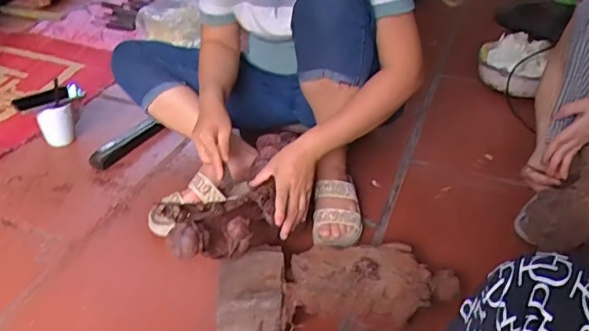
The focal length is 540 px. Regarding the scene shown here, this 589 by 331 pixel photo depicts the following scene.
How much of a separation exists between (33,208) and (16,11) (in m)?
1.17

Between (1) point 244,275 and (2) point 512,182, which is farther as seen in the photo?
(2) point 512,182

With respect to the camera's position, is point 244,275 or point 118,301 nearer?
point 244,275

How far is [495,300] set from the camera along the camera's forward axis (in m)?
0.46

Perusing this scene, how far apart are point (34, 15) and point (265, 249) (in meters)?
1.52

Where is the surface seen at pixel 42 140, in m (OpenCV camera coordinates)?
(-0.588, -0.058, 1.270)

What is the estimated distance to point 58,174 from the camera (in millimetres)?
1208

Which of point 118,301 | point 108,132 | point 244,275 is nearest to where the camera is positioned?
point 244,275

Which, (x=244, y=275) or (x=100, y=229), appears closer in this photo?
(x=244, y=275)

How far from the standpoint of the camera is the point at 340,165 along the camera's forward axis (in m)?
1.06

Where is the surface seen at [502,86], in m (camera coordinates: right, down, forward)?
(0.570, -0.217, 1.489)

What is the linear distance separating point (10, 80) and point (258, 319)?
1.16 metres

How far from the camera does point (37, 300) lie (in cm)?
90.5

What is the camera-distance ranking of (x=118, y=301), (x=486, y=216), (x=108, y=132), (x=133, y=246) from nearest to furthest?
(x=118, y=301) → (x=133, y=246) → (x=486, y=216) → (x=108, y=132)

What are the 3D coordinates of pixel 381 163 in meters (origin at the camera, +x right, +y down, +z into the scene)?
(0.190, -0.005, 1.191)

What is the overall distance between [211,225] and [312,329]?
232 millimetres

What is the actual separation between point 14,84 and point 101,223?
71.0cm

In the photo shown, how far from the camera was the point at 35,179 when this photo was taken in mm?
1191

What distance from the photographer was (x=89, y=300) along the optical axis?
93.6 cm

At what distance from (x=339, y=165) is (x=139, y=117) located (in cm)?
54.9

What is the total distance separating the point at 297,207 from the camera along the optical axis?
3.067 feet

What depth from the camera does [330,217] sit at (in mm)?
1015

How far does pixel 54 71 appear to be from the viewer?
156.1 centimetres
